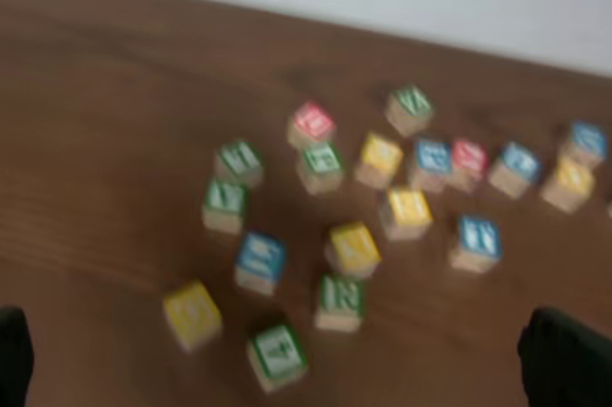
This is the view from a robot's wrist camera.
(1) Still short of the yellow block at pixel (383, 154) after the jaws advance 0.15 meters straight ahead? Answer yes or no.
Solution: yes
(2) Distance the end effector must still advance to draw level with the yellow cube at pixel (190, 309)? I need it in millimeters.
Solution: Looks like 215 millimeters.
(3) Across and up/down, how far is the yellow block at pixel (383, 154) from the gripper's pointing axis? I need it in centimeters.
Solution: The gripper should go 9.9 centimeters to the right and 14.0 centimeters down.
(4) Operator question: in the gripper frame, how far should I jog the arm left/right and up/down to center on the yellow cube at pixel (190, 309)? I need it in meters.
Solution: To center the yellow cube at pixel (190, 309) on the tool axis, the gripper moves 0.057 meters to the left and 0.193 meters down.
